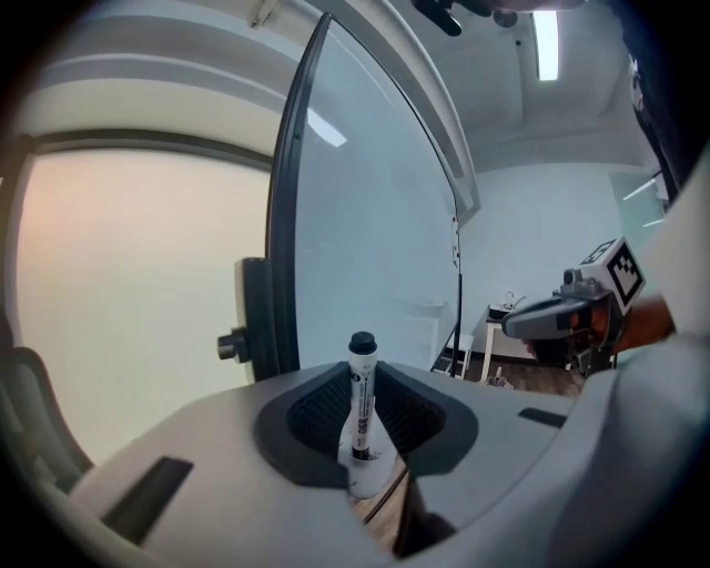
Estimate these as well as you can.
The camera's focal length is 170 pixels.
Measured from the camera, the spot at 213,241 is 60 cm away.
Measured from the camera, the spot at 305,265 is 14 cm away.
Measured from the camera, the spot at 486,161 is 165 cm away.
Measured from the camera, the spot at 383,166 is 24 cm away.
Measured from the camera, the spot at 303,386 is 7 cm away.
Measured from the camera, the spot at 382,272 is 23 cm away.
